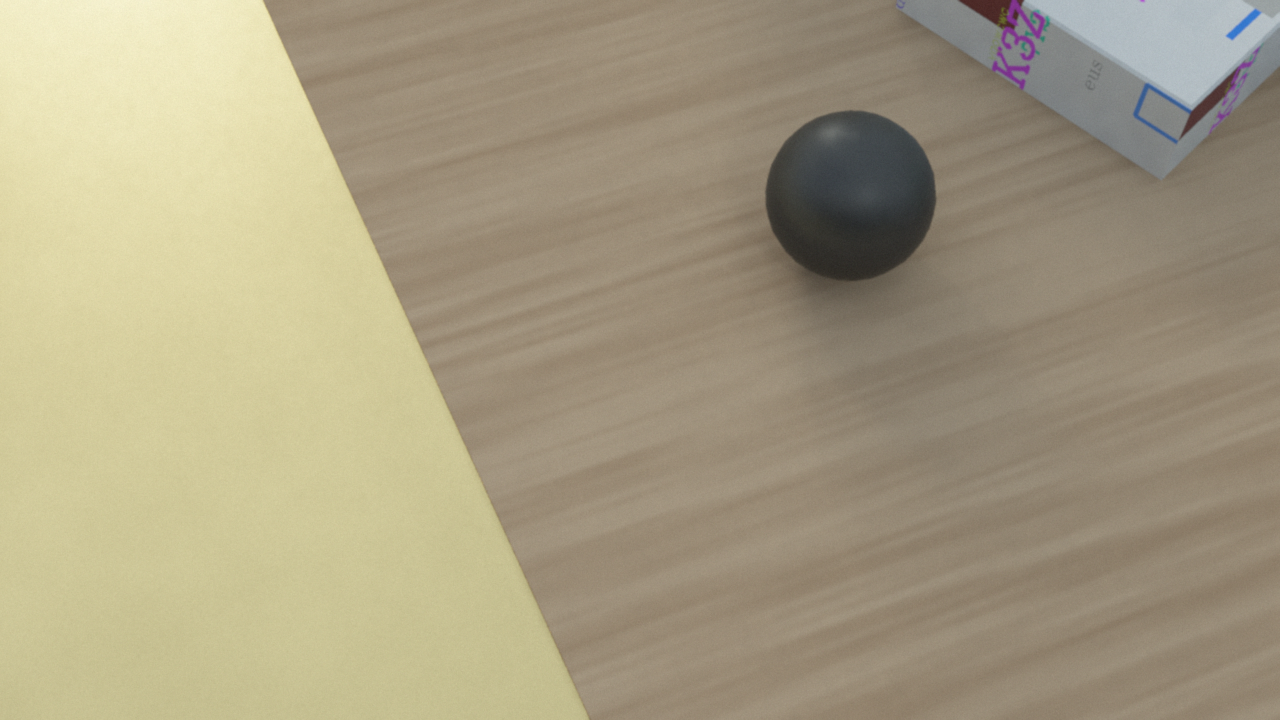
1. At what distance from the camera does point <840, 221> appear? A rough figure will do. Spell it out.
Forty-two centimetres.
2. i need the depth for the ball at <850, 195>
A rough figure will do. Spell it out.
Forty-two centimetres.
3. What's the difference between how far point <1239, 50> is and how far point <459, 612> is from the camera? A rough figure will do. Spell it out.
Seven centimetres.
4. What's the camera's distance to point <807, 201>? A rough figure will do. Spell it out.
Forty-three centimetres.
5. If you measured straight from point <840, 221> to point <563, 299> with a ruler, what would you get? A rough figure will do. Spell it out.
Seven centimetres.
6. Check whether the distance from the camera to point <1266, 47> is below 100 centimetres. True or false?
True.
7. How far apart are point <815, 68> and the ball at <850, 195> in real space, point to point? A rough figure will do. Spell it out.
Eight centimetres.
